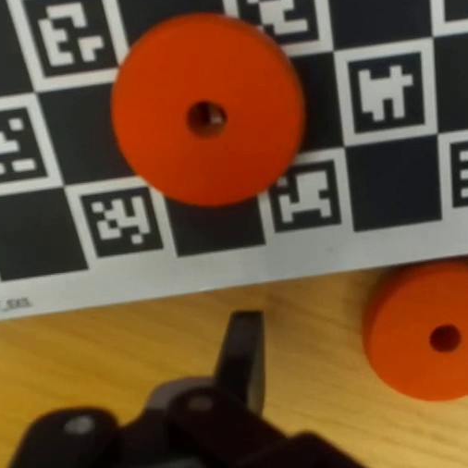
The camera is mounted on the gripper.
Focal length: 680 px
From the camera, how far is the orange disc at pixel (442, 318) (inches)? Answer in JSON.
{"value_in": 6.3}

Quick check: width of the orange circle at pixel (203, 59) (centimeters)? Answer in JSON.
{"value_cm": 3.7}

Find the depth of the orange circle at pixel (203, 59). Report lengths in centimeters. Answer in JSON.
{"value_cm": 12.6}

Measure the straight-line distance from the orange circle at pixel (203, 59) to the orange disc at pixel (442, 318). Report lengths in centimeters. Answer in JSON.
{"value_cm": 8.0}

